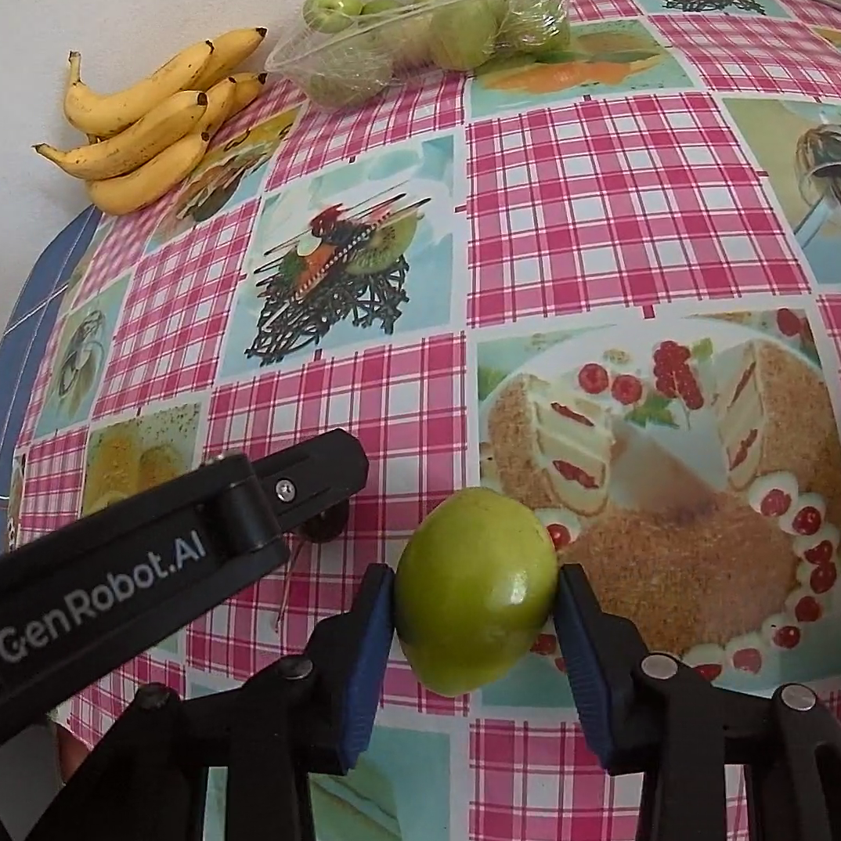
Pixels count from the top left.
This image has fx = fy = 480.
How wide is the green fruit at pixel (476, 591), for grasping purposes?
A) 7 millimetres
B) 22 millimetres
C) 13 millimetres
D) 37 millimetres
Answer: D
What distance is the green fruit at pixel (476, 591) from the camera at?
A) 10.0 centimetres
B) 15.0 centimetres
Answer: A
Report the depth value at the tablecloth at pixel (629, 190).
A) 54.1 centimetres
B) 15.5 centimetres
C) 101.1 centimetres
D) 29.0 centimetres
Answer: B
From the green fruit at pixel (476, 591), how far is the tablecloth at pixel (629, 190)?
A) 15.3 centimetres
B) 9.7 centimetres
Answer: A
